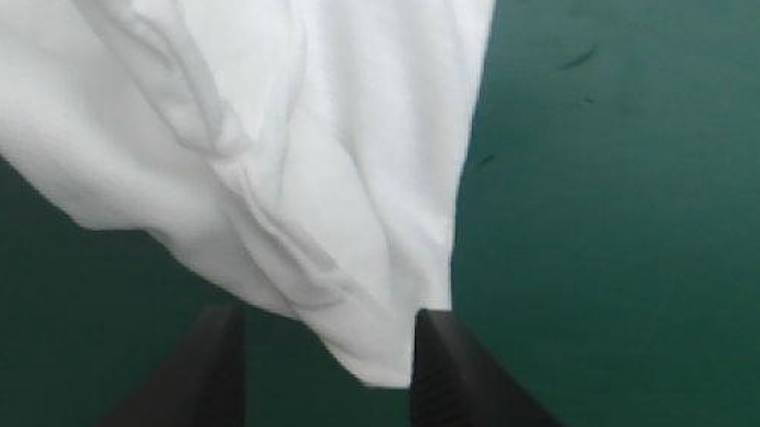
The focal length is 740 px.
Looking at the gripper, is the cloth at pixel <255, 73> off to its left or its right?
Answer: left
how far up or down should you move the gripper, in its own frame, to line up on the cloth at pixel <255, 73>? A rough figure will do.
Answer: 4 centimetres up
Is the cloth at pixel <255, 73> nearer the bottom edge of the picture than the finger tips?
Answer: no
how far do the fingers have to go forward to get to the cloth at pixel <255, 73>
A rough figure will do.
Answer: roughly 4 centimetres
